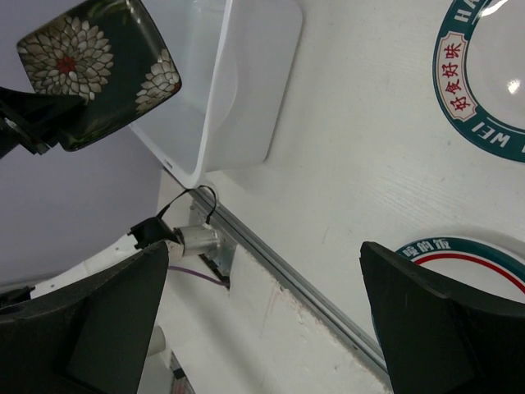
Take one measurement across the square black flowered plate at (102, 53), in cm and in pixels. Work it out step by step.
Real size ≈ 18.1 cm
Edges: (46, 93), (161, 36)
Size in pixels = √((161 - 46)² + (93 - 36)²) = 128 px
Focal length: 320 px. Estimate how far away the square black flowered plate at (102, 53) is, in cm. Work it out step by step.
Distance = focal length · real size / size in pixels = 320 · 18.1 / 128 = 45.2 cm
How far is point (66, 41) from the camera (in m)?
0.44
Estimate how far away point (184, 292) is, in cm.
85.1
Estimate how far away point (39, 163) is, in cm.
71.4
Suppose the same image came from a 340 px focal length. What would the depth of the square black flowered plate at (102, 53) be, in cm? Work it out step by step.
Distance = focal length · real size / size in pixels = 340 · 18.1 / 128 = 48.1 cm
